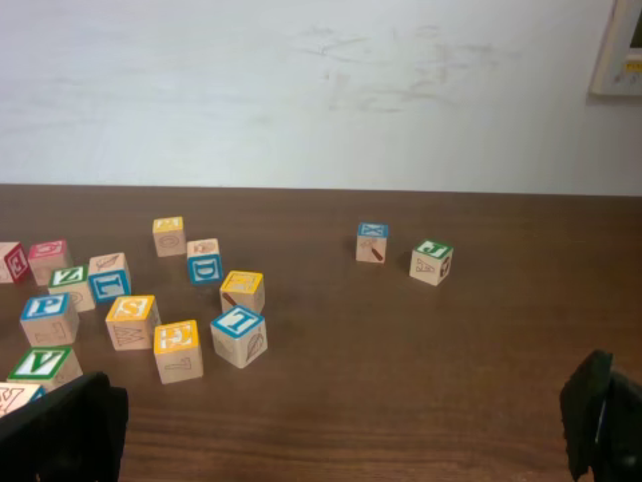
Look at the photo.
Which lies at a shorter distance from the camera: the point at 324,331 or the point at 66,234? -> The point at 324,331.
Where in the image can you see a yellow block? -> 131,322
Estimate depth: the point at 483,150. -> 60.2 cm.
